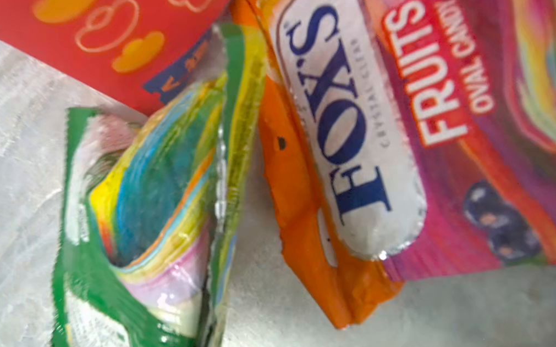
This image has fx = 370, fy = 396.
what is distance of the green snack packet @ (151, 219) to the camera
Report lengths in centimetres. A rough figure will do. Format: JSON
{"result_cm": 10}
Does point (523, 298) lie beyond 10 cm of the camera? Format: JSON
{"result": true}
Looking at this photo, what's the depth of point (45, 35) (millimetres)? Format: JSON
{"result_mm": 92}
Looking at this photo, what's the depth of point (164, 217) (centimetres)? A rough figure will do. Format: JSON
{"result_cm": 9}
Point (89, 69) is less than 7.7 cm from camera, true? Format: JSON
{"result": false}
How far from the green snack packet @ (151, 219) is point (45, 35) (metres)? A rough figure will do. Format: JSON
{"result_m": 0.06}
